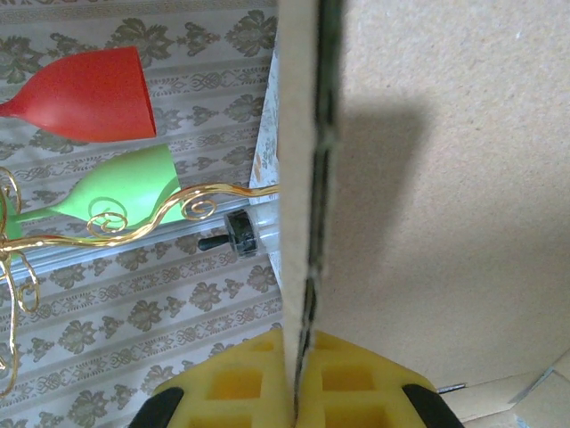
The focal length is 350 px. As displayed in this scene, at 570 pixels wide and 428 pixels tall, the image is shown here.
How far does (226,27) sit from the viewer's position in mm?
409

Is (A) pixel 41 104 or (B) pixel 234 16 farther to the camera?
(B) pixel 234 16

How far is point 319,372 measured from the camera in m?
0.070

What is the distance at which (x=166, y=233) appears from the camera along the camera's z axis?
32.38 inches

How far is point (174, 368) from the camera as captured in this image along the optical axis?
730 mm

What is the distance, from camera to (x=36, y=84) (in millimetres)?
285

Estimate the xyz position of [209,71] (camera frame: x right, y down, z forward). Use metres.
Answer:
(-0.104, -0.189, 0.462)

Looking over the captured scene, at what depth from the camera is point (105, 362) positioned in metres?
0.712

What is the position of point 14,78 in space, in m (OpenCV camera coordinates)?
(-0.299, -0.148, 0.377)

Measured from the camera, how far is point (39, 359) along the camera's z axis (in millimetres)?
693

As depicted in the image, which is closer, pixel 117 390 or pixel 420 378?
pixel 420 378

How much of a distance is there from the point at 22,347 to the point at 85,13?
67.7 centimetres

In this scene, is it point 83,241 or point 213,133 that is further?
point 213,133

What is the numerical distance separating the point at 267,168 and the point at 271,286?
0.341 meters

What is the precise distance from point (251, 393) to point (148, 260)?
0.803 meters

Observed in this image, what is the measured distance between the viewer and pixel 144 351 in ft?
2.404

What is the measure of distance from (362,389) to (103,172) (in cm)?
33.6

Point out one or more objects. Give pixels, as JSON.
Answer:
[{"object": "upright cardboard panel", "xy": [445, 178]}]
